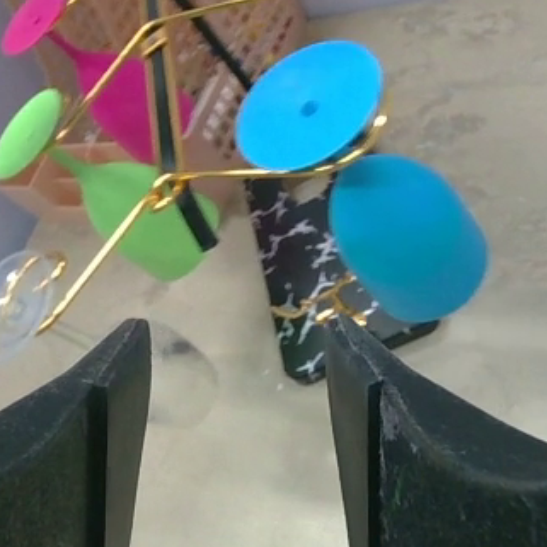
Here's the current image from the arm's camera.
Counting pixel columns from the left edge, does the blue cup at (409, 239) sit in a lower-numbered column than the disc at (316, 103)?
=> no
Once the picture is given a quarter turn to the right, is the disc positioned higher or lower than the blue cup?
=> higher
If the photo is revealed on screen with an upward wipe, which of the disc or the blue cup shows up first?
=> the blue cup
